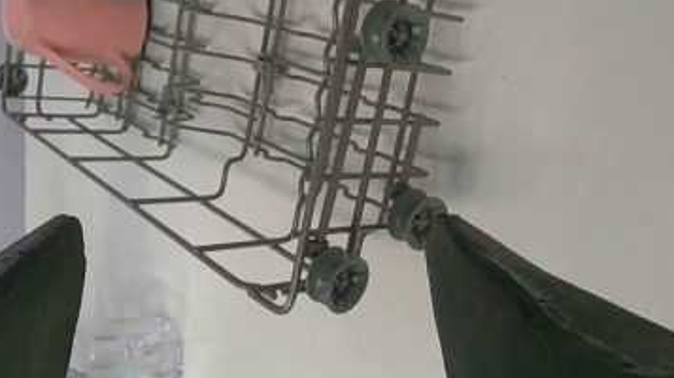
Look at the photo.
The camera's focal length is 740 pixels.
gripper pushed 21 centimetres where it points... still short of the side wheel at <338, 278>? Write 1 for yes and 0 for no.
0
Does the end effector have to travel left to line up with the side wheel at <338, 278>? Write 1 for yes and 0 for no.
0
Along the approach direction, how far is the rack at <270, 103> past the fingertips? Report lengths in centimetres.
26.8 centimetres.
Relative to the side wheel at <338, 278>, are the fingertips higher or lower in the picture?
Higher.
